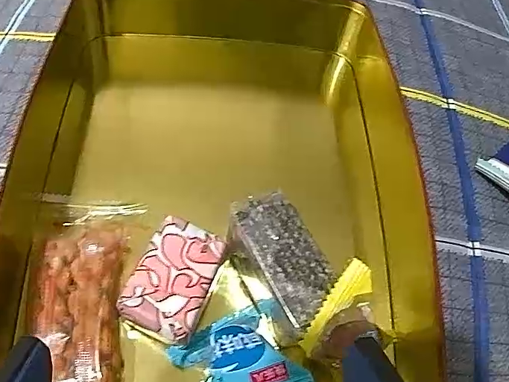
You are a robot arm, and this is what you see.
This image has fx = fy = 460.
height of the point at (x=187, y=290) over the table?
2.6 cm

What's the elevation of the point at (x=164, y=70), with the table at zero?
0.0 cm

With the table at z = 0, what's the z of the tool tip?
6.7 cm

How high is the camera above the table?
19.9 cm

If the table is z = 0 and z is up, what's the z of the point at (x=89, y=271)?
1.9 cm

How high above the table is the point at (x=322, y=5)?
4.1 cm

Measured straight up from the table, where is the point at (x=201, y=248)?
2.5 cm

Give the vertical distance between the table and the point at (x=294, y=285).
3.7 cm

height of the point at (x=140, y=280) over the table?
2.5 cm

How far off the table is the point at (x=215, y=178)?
0.0 cm

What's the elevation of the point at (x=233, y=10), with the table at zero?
2.8 cm

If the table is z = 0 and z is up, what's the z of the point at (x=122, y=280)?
1.8 cm

